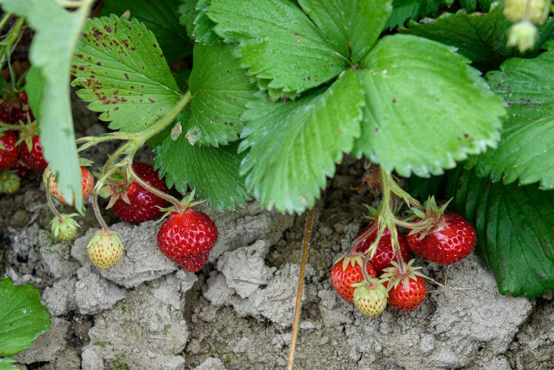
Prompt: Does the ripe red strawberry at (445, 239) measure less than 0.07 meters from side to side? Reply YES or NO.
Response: YES

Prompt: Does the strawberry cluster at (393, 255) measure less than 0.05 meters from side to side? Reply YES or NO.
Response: NO

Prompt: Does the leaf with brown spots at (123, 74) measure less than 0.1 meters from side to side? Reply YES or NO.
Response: YES

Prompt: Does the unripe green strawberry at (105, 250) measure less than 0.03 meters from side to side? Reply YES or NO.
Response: YES

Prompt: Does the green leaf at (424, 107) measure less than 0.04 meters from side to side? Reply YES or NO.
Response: NO

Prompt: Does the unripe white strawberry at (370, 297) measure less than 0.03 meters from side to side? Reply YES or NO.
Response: YES

